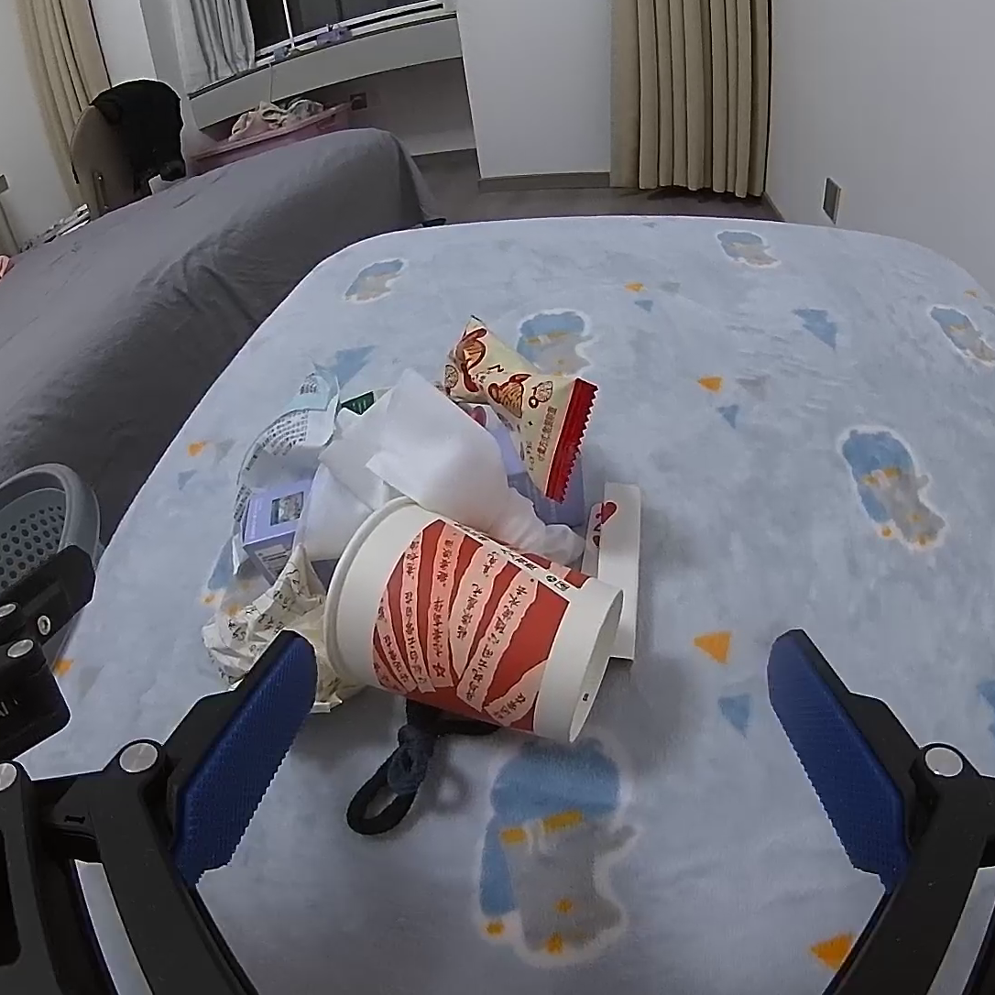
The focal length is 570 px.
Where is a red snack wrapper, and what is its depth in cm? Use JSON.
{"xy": [547, 410], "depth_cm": 20.3}
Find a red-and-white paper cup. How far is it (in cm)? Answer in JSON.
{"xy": [440, 616], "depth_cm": 16.0}
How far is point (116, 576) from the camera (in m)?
0.264
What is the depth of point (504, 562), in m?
0.173
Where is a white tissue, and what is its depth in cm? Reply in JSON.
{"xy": [414, 442], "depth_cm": 20.0}
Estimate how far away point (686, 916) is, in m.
0.146
